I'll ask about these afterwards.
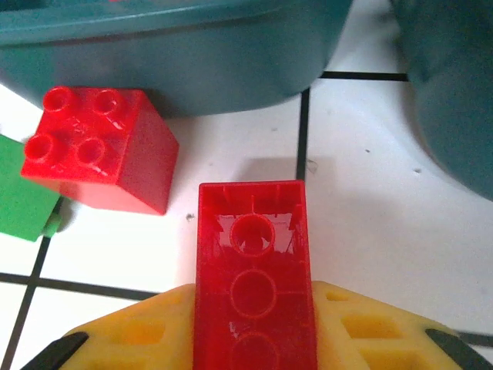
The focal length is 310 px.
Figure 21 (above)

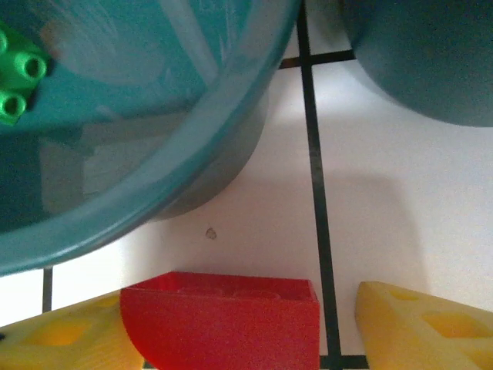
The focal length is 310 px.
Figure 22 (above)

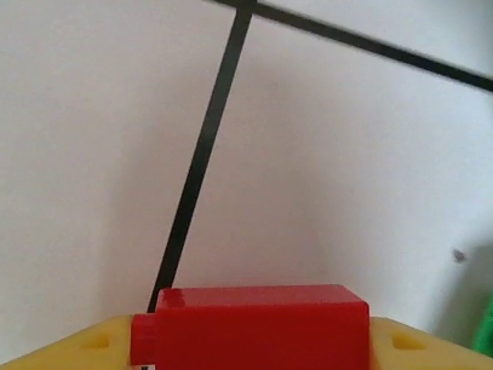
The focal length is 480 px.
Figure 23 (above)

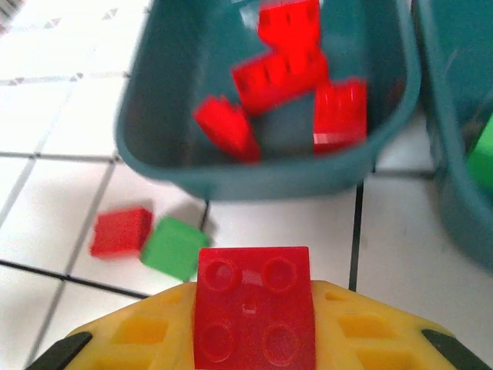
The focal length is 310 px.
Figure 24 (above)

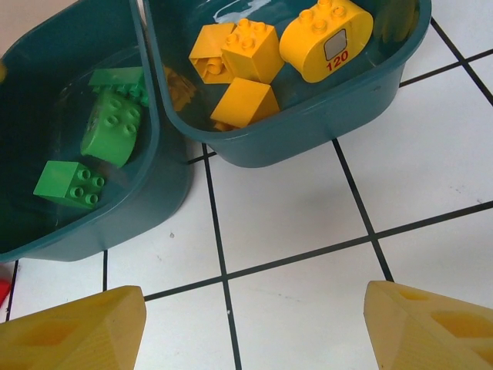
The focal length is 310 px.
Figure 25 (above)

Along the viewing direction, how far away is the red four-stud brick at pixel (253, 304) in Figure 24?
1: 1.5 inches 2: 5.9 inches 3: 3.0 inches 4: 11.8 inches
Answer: 3
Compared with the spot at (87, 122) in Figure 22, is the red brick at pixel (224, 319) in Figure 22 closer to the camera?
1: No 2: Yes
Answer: 2
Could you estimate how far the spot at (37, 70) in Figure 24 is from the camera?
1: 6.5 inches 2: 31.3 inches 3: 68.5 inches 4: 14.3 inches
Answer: 4
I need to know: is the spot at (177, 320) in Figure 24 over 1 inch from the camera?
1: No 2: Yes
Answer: 2
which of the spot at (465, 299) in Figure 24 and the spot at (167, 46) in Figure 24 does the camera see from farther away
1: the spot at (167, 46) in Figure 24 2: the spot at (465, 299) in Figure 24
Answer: 1
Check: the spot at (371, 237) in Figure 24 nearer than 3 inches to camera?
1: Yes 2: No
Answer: 2
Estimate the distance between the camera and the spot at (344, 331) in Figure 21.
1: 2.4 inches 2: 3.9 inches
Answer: 1
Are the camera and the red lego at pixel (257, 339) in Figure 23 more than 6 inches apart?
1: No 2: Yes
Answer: 1
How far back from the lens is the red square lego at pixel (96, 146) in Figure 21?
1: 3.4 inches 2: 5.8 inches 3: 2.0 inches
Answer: 1
